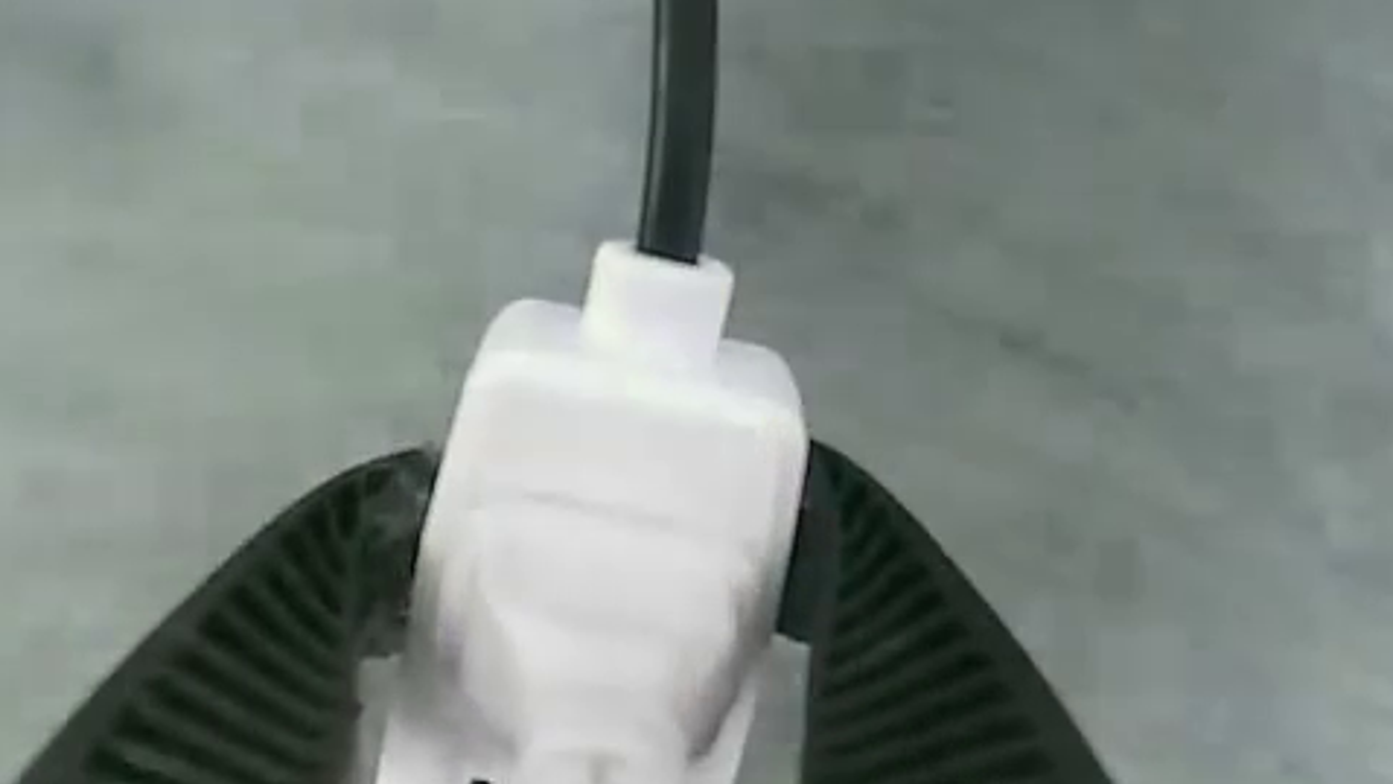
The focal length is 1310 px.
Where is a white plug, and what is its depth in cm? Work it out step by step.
Position in the image: (616, 494)
Opposite edges: (421, 542), (772, 613)
Apparent span = sqrt((772 - 421)^2 + (613 - 542)^2) = 358 px
Real span: about 3.2 cm
Distance = focal length * real span / apparent span = 1310 * 3.2 / 358 = 11.7 cm
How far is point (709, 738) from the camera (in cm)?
11.3
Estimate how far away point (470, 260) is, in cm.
19.1
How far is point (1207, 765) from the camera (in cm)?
20.9
